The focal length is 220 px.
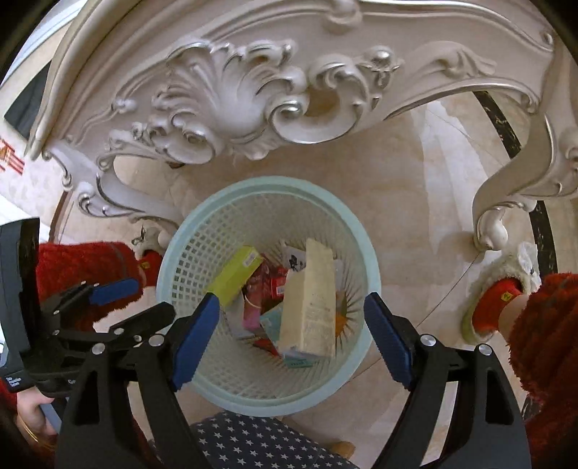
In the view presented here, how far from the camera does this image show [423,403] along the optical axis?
0.042m

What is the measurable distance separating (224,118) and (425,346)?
7.54 inches

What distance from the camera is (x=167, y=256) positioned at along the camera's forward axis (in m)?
0.247

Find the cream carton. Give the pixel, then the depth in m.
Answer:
(311, 307), 0.216 m

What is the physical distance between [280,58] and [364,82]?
0.059 m

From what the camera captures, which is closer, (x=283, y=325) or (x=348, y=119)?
(x=348, y=119)

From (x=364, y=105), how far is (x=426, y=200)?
0.352 meters

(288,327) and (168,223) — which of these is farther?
(168,223)

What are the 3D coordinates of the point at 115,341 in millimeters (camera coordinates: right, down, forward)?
(-101, 60, 85)

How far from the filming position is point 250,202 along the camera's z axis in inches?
10.45

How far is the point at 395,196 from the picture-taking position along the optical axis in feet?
1.406

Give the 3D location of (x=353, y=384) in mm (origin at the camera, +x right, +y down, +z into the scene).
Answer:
(110, 266, 323)

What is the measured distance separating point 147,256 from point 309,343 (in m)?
0.463

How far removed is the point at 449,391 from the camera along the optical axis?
0.257 meters

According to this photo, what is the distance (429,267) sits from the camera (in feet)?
1.176

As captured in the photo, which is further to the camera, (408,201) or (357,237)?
(408,201)

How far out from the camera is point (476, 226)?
0.298 metres

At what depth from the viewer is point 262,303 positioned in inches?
11.51
